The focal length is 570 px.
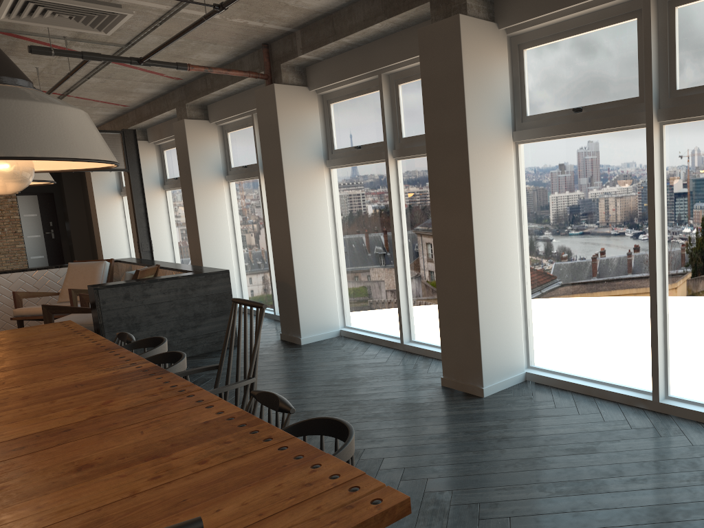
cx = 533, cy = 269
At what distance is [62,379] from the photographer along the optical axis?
2391mm

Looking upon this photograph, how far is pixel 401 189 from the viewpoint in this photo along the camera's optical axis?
213 inches

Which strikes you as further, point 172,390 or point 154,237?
point 154,237

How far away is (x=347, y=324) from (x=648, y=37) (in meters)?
4.55

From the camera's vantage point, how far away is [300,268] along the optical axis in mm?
5985

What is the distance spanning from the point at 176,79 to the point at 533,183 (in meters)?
5.58

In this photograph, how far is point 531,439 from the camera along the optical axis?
3.41 meters

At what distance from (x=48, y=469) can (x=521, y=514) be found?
1.75m

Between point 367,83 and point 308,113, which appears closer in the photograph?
point 367,83

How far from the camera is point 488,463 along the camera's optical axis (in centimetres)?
314

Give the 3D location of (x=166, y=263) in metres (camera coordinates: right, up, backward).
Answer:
(-4.58, 0.08, -7.14)

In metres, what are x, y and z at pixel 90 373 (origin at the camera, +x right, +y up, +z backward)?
(-1.91, -0.45, -2.46)

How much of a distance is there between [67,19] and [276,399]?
321 cm

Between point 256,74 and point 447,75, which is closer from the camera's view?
point 447,75

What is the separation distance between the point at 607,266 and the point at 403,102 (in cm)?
262

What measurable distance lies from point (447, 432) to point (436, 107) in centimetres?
225

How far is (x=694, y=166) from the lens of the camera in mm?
3437

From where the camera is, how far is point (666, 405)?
368 cm

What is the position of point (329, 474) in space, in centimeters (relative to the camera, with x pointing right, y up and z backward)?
(-51, -51, -143)

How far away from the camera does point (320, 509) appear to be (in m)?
1.27

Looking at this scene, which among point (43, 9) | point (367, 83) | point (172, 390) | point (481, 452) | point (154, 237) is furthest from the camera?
point (154, 237)

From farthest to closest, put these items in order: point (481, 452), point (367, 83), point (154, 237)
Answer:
point (154, 237) > point (367, 83) > point (481, 452)

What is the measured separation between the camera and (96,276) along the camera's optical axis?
285 inches
